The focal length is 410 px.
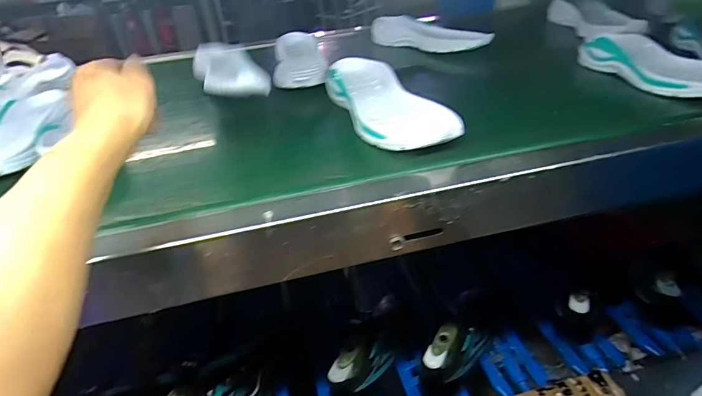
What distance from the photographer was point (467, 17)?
3.901ft

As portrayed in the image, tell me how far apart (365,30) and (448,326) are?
0.627 m

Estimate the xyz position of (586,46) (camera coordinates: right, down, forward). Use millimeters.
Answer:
(383, -247, 679)

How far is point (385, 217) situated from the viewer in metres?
0.417

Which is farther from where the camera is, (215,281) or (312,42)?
(312,42)

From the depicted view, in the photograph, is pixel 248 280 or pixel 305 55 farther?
pixel 305 55

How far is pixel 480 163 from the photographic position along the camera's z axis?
46.2cm

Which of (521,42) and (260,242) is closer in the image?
(260,242)

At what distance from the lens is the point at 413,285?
895mm

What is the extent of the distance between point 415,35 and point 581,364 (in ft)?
2.198

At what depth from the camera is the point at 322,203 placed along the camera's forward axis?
40.2cm

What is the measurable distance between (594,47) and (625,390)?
53.0 cm

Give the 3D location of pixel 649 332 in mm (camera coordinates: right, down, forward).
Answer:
(528, 238, 734)

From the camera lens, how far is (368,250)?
43.7 cm

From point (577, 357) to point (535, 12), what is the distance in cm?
79.6

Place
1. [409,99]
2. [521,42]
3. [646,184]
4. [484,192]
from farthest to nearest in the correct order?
1. [521,42]
2. [646,184]
3. [409,99]
4. [484,192]

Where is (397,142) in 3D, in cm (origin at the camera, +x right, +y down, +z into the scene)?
(5.3, -6.4, 47.0)

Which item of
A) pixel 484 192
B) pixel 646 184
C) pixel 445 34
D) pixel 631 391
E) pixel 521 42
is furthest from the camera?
pixel 521 42

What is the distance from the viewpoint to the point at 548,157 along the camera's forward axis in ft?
1.545

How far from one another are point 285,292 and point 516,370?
0.408 metres

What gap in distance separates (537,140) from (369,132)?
59.3cm

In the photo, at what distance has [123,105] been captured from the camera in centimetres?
34.5

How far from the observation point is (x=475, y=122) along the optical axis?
41.74 inches
